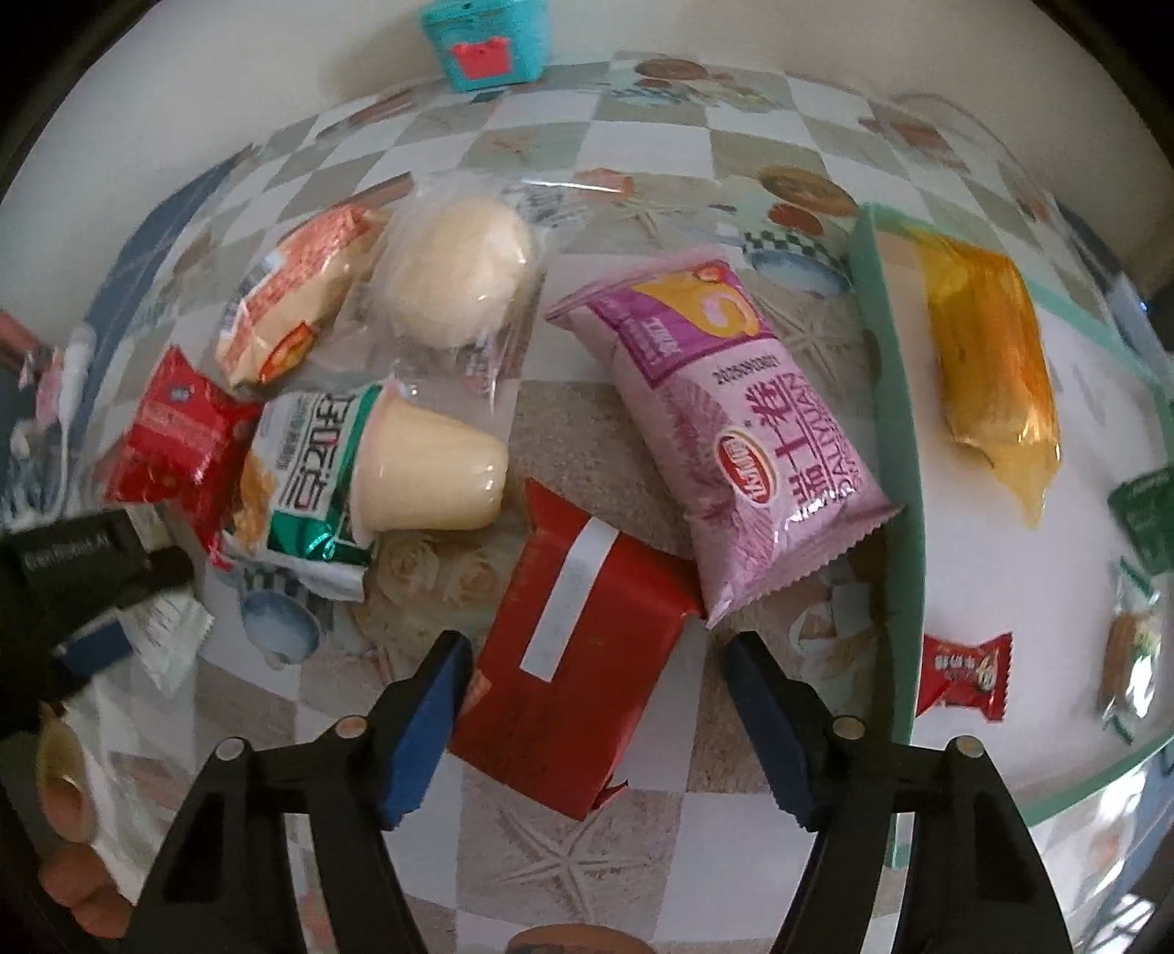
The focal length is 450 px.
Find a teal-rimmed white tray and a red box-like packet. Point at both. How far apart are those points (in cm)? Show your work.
Teal-rimmed white tray: at (891, 439), depth ≈ 12.0 cm
Red box-like packet: at (579, 660), depth ≈ 9.8 cm
Offset across the image ≈ 11.3 cm
Depth offset = 12.0 − 9.8 = 2.2 cm
Distance = √(offset across the image² + depth offset²) = √(11.3² + 2.2²) = 11.5 cm
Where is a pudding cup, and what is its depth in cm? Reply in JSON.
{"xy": [425, 461], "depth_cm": 10.6}
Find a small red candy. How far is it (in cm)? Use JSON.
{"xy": [964, 674], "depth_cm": 9.7}
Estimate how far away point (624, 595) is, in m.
0.10
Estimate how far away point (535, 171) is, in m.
0.17
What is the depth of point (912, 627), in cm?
9.5
